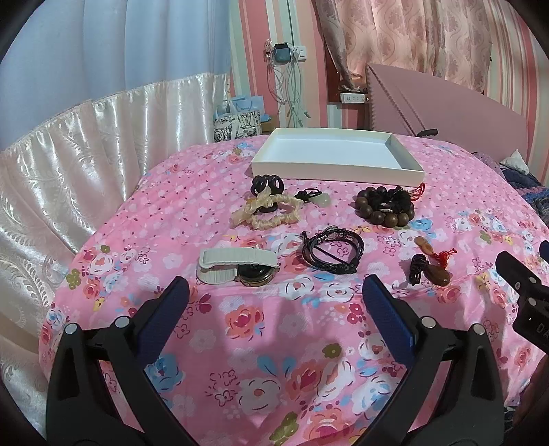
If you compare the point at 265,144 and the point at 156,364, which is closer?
the point at 156,364

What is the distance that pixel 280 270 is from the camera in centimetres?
22.6

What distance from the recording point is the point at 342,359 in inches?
5.13

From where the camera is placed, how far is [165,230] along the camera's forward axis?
275 mm

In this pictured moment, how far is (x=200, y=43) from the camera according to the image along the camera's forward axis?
0.498 m

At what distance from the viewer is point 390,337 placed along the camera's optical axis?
0.071 metres

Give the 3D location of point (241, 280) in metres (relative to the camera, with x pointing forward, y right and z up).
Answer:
(0.216, -0.035, -0.065)

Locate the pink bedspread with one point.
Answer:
[275,343]

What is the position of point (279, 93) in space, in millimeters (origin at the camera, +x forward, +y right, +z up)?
(1072, 31, 725)

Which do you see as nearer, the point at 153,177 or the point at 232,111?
the point at 153,177

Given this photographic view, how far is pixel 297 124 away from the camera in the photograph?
3.863 feet

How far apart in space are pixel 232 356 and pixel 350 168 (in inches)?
12.83

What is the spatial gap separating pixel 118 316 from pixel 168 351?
0.247 ft

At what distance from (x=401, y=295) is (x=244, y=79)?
4.130 feet

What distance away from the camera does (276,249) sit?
25.1 cm

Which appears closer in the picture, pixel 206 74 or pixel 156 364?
pixel 156 364

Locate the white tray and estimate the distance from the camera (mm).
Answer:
(336, 157), 441 mm

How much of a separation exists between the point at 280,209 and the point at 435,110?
4.366 feet

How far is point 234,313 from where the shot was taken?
0.188 meters
